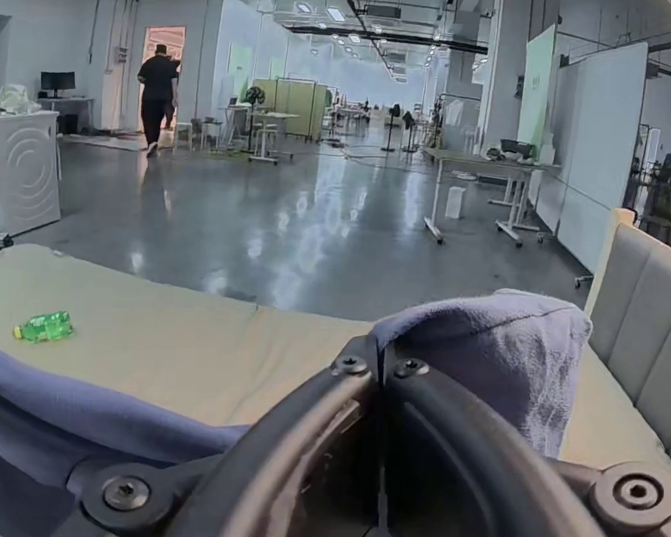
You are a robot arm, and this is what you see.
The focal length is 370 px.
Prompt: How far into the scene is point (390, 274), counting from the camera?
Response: Its depth is about 242.1 centimetres.

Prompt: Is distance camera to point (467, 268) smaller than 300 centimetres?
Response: yes

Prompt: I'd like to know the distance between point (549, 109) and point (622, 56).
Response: approx 118.9 centimetres

